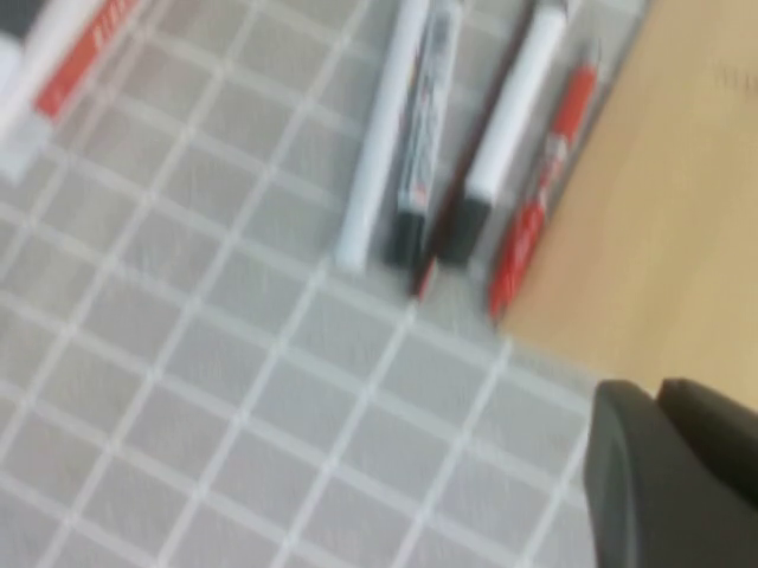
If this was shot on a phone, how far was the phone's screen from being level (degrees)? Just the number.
10
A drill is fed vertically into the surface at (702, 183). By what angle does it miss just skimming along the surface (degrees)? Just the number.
87
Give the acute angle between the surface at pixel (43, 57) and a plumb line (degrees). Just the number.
28
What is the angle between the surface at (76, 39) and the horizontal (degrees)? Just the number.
82
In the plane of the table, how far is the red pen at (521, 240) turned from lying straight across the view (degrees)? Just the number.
68
